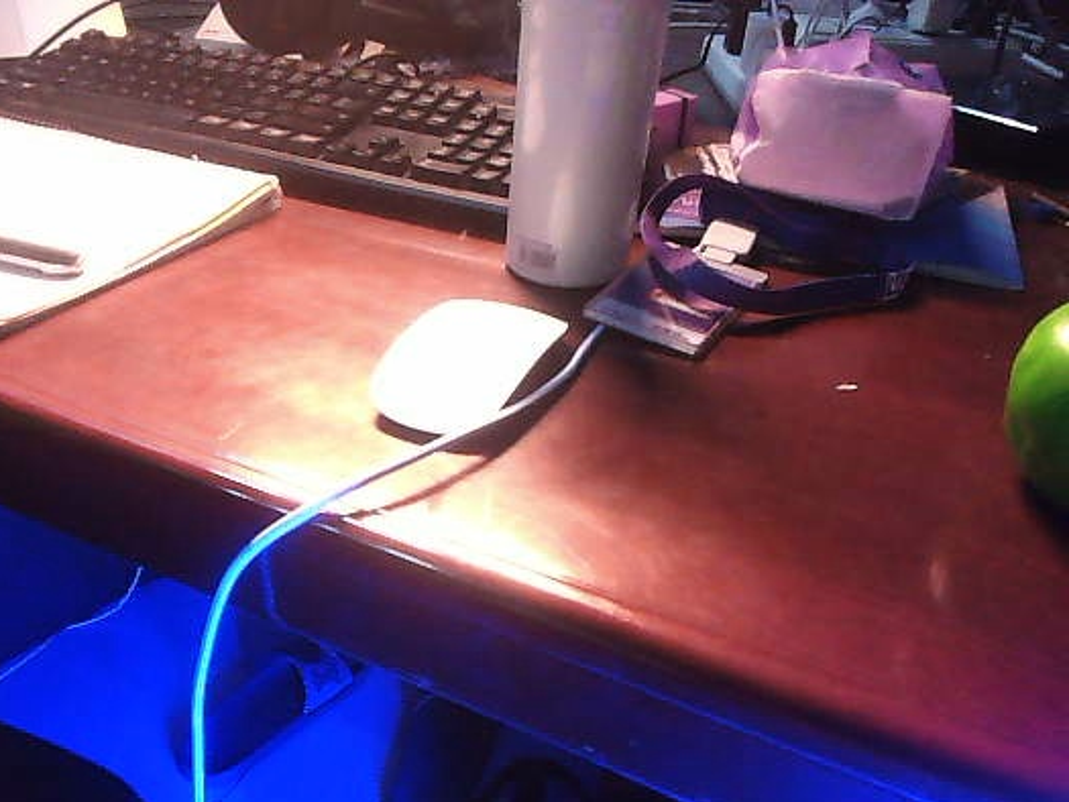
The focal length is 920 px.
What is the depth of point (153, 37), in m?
0.745
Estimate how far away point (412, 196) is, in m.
0.555
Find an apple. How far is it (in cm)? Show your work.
Position in the image: (1031, 367)
Edges: (1036, 324), (1036, 489)
Size in the image = 489 − 324 = 165 px
Actual size ≈ 5.8 cm
Depth = focal length × actual size / size in the image = 920 × 5.8 / 165 = 32.3 cm
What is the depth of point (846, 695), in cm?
26.2
